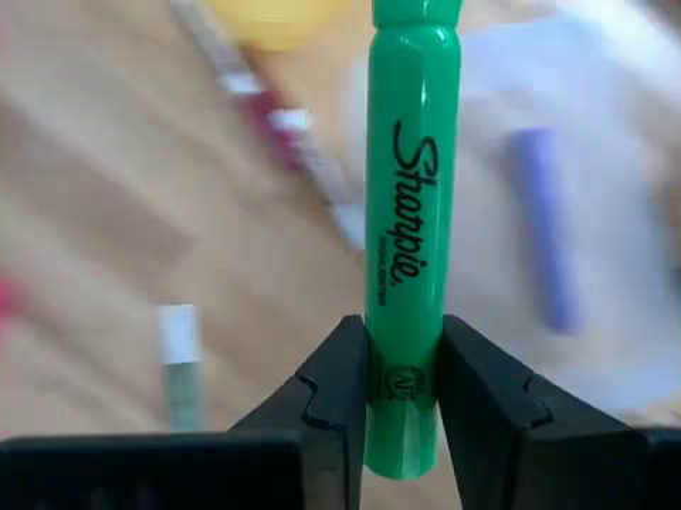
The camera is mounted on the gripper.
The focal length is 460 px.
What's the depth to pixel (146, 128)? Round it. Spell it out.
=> twenty-five centimetres
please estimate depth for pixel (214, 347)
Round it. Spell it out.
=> twenty-five centimetres
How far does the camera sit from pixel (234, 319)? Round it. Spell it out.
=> twenty-five centimetres
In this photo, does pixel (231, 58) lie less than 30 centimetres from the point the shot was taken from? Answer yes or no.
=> yes
